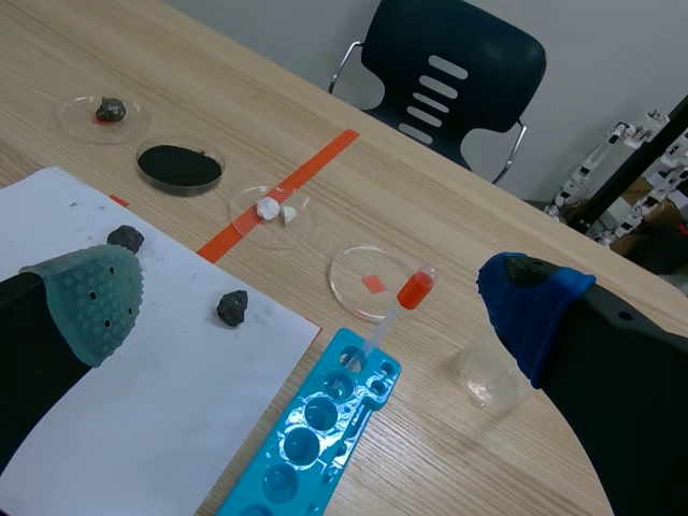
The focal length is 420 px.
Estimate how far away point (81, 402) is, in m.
0.27
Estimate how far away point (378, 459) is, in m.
0.31
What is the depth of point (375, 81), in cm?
133.5
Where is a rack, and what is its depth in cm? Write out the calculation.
Position in the image: (317, 430)
Opposite edges: (279, 419), (347, 465)
Size in the image = sqrt((347 - 279)^2 + (465 - 419)^2) = 82 px
Physical size: about 4.7 cm
Distance = focal length * physical size / size in the image = 420 * 4.7 / 82 = 24.1 cm
